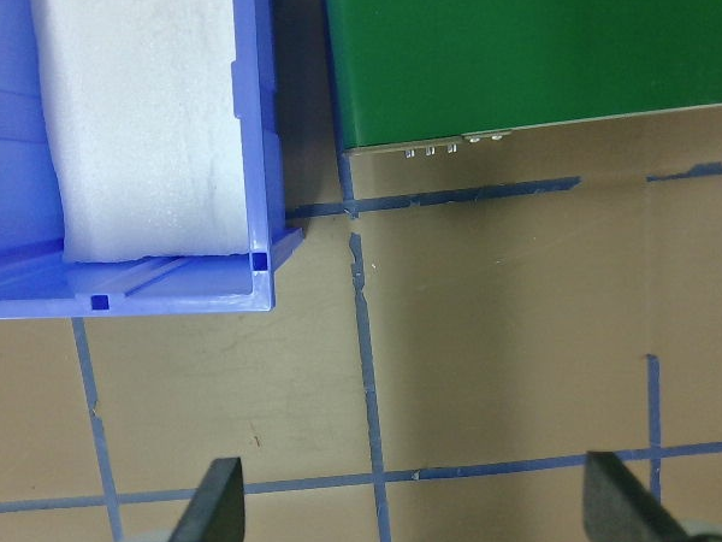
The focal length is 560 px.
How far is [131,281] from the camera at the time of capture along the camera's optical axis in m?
0.348

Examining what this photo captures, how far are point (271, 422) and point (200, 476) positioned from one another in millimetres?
82

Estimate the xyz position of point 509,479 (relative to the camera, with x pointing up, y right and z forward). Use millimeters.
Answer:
(-182, 129, 485)

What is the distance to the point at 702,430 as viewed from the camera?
1.557 ft

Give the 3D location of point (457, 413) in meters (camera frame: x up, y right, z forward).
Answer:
(-0.121, 0.082, 0.475)

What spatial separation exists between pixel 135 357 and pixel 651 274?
431mm

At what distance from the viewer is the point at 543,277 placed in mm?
452

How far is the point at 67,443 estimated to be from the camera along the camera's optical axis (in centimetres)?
48.6

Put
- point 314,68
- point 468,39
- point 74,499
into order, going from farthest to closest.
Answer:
point 74,499, point 314,68, point 468,39

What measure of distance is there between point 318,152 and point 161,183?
119 mm

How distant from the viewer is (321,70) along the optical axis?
0.426 m

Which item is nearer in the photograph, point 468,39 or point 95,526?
point 468,39

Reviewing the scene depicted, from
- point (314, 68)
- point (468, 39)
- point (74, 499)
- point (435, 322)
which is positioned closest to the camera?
point (468, 39)

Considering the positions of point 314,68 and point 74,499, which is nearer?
point 314,68

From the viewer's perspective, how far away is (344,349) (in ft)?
1.530

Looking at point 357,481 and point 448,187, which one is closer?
point 448,187

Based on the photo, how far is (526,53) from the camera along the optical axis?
1.162 ft

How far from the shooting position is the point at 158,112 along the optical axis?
0.401 metres

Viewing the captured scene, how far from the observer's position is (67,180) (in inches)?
16.05

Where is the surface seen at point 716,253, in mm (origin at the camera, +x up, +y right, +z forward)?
(14, 287, 447)

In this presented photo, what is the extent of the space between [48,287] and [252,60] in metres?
0.191

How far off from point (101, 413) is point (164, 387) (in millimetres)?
61

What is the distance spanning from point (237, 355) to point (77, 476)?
0.600 ft
